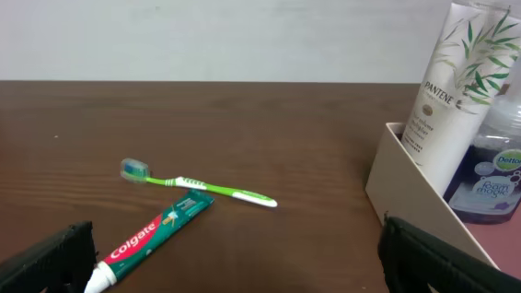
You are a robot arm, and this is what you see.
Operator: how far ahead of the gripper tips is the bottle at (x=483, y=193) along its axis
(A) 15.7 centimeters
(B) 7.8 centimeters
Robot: (A) 15.7 centimeters
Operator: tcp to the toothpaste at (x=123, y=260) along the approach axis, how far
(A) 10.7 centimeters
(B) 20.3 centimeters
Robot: (A) 10.7 centimeters
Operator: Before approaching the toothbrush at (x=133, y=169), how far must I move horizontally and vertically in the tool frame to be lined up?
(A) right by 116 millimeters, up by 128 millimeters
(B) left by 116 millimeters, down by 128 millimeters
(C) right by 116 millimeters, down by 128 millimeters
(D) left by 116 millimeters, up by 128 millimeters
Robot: (B) left by 116 millimeters, down by 128 millimeters
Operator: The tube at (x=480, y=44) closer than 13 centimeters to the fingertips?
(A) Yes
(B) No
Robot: (B) No
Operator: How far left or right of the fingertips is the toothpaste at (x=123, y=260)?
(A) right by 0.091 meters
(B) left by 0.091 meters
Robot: (B) left by 0.091 meters
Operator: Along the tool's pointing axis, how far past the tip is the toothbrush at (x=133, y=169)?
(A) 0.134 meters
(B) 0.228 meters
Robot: (B) 0.228 meters
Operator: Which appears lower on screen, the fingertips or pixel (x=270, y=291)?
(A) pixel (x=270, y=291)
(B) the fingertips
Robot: (A) pixel (x=270, y=291)
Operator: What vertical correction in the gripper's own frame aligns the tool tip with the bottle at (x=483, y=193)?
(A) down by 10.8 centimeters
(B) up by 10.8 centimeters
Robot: (A) down by 10.8 centimeters
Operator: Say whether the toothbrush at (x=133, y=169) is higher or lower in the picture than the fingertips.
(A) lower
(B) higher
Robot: (B) higher
